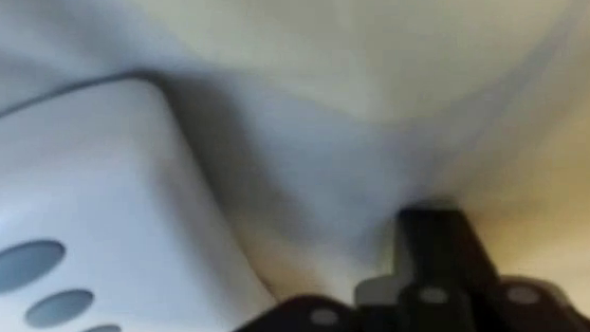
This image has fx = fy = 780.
> At which pixel can you see a white remote, and how far away, in cm?
(103, 219), 12.4 cm
> Can you tell how far pixel (566, 147) is from the camera? [cm] Tell me briefly.
Around 15.1 cm.
> From this vantage point, how far off is pixel (118, 104)? [cm] Tell me briefly.
Maybe 12.3 cm.
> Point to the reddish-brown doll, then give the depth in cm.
The camera can't see the reddish-brown doll from here.
